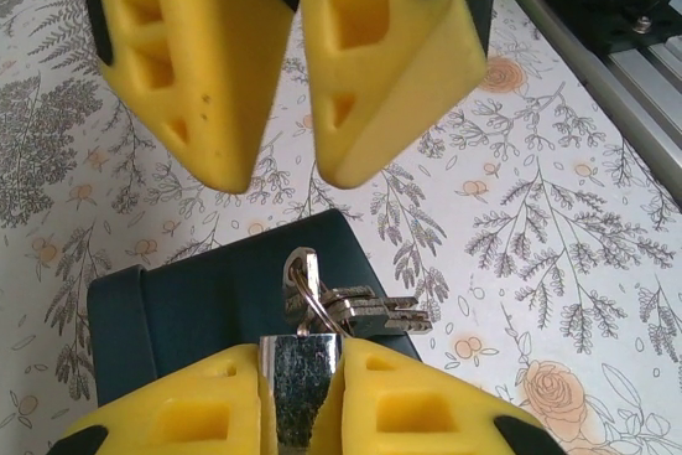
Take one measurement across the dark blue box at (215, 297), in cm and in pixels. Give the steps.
True size: about 7.4 cm
Opposite edges: (91, 345), (358, 244)
Size in pixels = sqrt((358 - 91)^2 + (345 - 244)^2) = 285 px
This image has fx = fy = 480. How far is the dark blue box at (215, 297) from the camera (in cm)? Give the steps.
Distance = focal length * true size / size in pixels = 480 * 7.4 / 285 = 12.5 cm
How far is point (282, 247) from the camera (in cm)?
13.2
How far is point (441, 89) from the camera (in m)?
0.085
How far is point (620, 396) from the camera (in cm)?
21.7
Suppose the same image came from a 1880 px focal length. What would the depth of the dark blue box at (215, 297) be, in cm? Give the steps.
Distance = focal length * true size / size in pixels = 1880 * 7.4 / 285 = 48.8 cm
